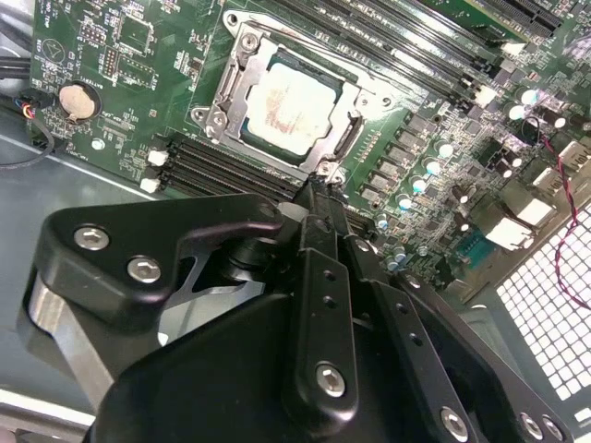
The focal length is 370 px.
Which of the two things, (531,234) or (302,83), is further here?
(531,234)

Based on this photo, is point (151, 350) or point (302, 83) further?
point (302, 83)

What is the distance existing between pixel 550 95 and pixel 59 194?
0.928ft

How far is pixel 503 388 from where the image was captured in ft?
0.27

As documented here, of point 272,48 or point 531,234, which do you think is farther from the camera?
point 531,234

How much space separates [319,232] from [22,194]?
0.17 metres

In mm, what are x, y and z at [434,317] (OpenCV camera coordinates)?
(40, 28, 104)

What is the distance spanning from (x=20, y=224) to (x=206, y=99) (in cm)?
11.6

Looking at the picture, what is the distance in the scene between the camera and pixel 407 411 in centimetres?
6.7

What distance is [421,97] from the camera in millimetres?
205

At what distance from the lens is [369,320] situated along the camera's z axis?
9.3 centimetres

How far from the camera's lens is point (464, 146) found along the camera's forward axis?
0.22m

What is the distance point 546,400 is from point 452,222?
113 millimetres

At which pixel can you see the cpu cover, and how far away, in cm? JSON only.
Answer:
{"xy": [242, 65], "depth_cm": 19.7}

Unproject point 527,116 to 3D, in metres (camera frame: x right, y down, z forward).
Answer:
(0.133, -0.059, 0.207)

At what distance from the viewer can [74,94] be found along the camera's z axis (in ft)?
0.68

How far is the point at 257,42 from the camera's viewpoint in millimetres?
187

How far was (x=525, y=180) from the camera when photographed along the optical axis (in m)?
0.22
